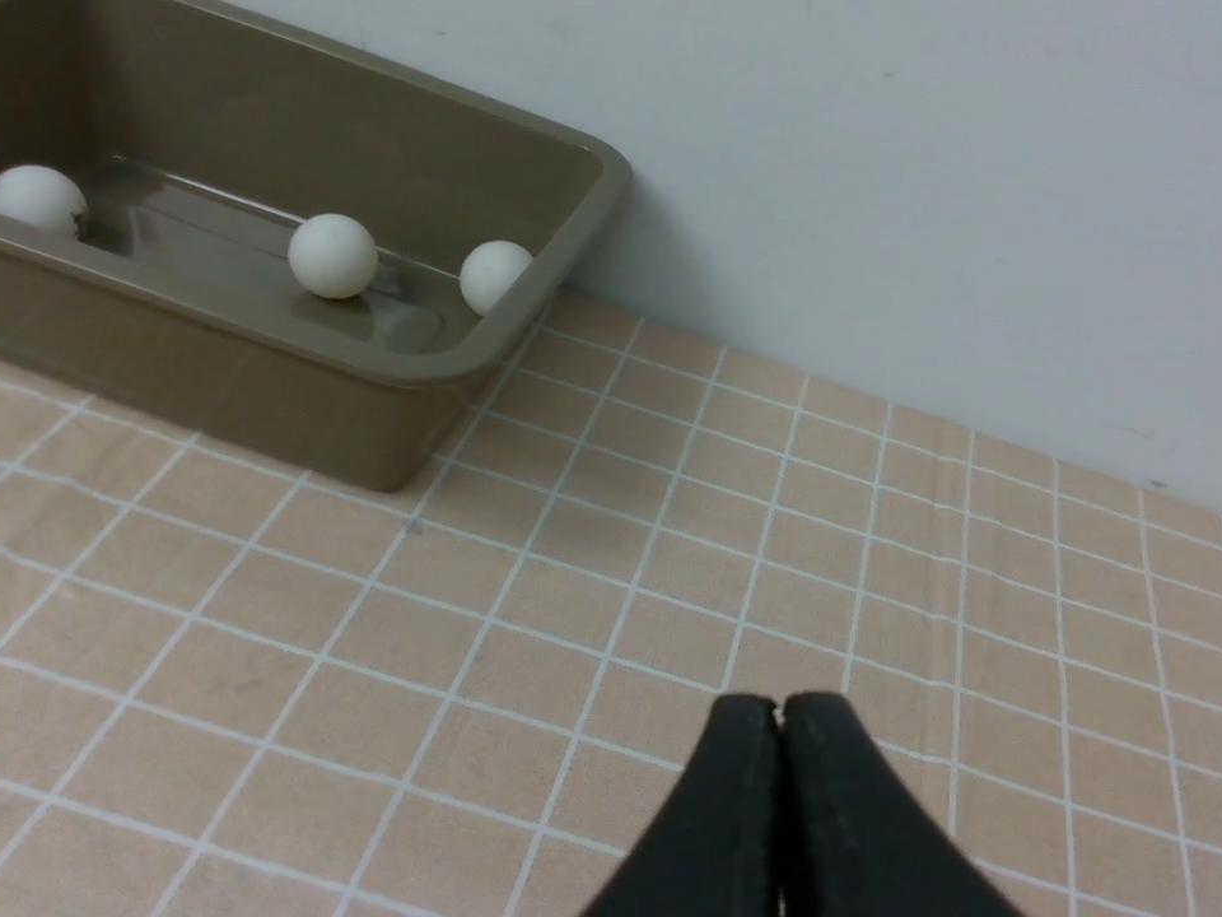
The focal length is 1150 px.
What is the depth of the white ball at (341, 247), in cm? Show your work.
Real size ~ 4.0 cm
Endpoints: (303, 286), (363, 226)
Size in the image = sqrt((363 - 303)**2 + (286 - 226)**2) = 85 px
Distance = focal length * real size / size in the image = 1150 * 4.0 / 85 = 54.1 cm
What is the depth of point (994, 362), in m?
0.616
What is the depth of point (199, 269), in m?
0.561
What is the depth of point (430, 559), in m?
0.467
